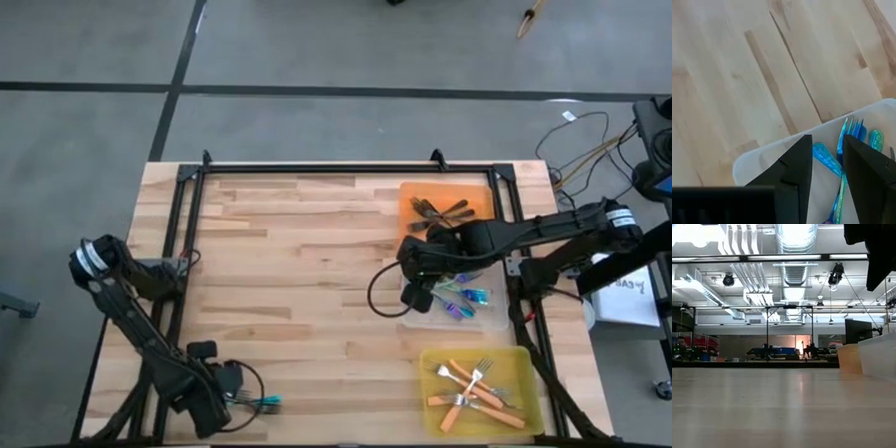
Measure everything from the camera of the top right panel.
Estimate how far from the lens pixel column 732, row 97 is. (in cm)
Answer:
It's about 28 centimetres away.
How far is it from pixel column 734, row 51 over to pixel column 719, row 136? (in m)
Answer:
Roughly 0.11 metres.
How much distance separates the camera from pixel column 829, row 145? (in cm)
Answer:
26 centimetres from the camera.
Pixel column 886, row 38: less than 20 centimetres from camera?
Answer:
no
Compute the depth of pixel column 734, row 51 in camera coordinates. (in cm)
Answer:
Approximately 28 centimetres.
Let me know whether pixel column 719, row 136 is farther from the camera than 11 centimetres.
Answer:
yes
